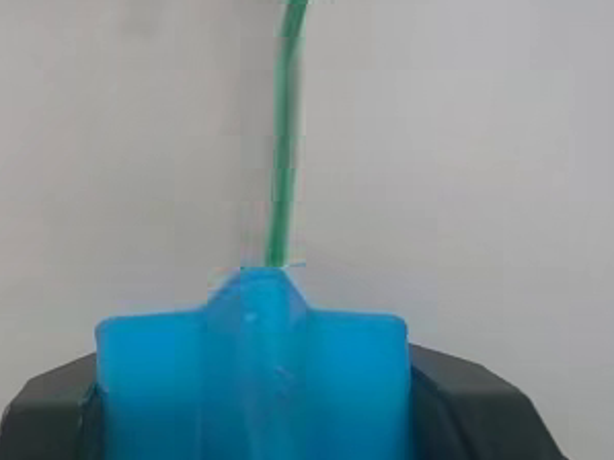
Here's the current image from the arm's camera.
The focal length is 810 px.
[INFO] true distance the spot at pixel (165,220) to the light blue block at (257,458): 4.1 centimeters.
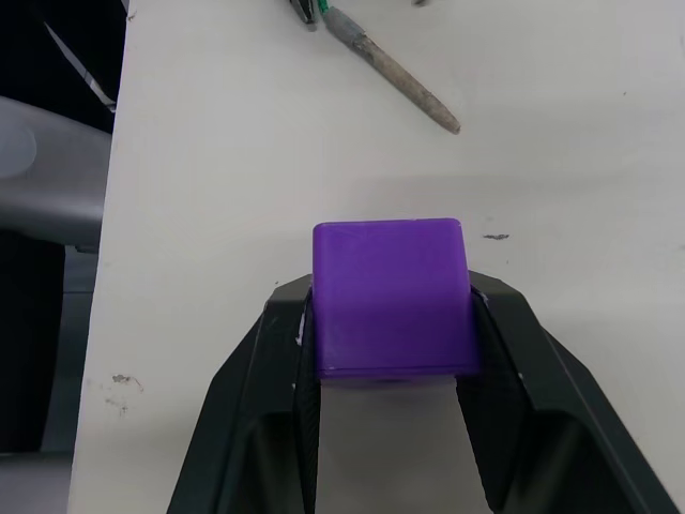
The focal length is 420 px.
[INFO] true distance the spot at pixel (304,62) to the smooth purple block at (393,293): 9.5 centimeters.
